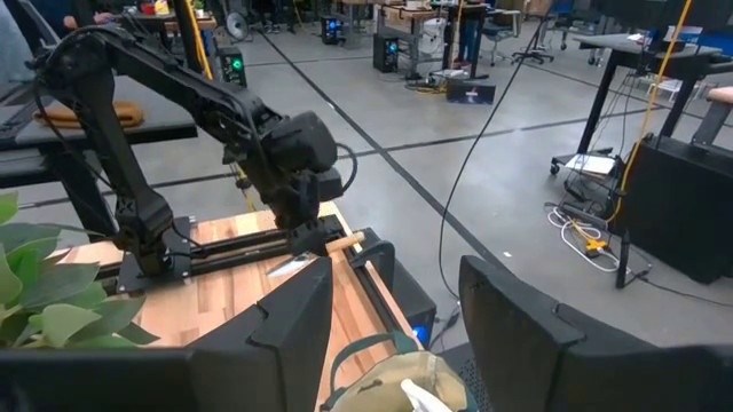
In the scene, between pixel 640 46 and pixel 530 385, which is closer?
pixel 530 385

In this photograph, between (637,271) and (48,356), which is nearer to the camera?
(48,356)

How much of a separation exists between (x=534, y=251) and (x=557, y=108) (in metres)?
2.730

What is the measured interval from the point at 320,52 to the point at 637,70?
5166 millimetres

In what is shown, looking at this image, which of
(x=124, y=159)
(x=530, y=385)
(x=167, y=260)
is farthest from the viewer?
(x=167, y=260)

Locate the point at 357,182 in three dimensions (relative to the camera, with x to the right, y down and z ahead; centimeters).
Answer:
(-3.9, -18.9, 274.5)

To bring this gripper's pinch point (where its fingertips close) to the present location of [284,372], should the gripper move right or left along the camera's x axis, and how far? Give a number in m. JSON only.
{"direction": "left", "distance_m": 0.023}

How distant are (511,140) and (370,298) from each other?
3149 mm

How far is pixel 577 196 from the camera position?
8.340ft

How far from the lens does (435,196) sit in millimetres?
2582

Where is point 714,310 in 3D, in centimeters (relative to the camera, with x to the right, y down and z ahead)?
(167.7, 49.0, 175.6)

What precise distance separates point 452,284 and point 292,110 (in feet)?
9.268

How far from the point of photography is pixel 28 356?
0.034 m

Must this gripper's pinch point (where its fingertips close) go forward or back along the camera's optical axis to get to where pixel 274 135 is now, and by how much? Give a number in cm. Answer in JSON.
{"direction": "forward", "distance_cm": 36.1}

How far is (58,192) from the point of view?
2500mm

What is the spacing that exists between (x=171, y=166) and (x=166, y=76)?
275.3 cm

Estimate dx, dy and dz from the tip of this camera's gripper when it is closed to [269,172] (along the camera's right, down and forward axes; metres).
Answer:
(-0.134, -0.066, 0.380)

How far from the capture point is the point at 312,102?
4.218 metres

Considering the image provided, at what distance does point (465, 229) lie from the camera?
2280mm

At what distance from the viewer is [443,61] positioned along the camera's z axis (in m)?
4.839

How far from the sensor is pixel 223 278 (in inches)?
28.38

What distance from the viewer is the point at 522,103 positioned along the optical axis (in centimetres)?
424.8

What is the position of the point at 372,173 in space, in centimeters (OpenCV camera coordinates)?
(7.4, -26.7, 286.2)

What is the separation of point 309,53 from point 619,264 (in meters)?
5.647

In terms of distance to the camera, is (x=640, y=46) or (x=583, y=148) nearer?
(x=640, y=46)

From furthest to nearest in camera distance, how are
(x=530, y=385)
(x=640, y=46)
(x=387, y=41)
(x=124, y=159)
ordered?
(x=387, y=41)
(x=640, y=46)
(x=124, y=159)
(x=530, y=385)

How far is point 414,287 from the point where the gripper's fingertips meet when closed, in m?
1.077
